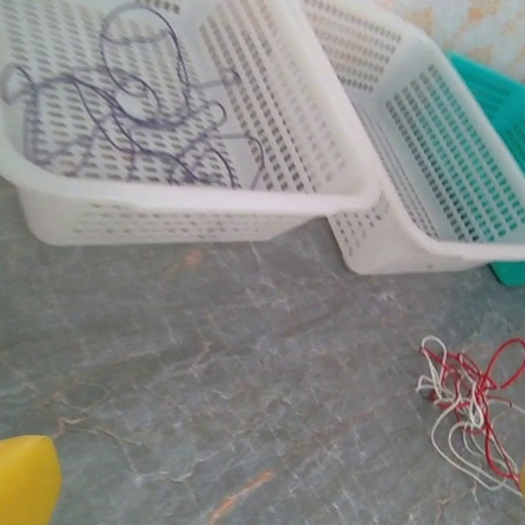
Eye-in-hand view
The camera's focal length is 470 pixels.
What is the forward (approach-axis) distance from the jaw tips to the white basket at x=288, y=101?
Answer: 37.2 cm in the pointing direction.
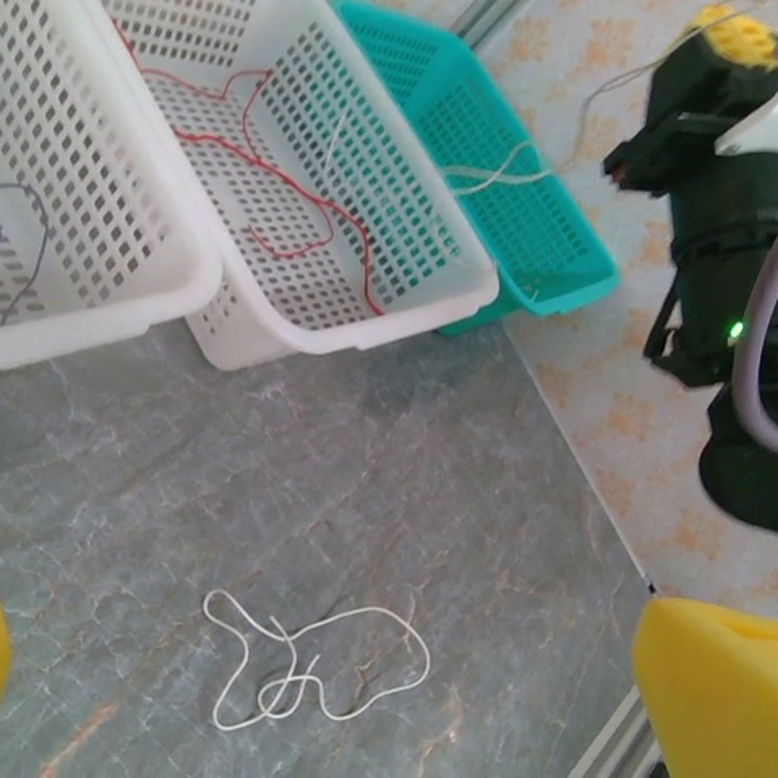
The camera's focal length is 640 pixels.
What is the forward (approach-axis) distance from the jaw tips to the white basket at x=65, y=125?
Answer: 31.5 cm in the pointing direction.
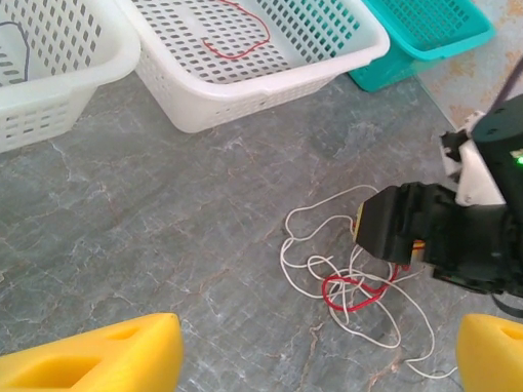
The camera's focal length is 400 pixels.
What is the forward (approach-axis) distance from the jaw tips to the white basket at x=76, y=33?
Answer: 24.2 cm in the pointing direction.
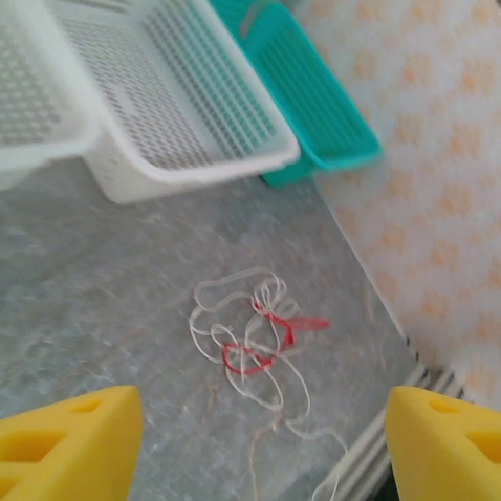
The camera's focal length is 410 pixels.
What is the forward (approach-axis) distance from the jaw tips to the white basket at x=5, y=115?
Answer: 29.7 cm in the pointing direction.
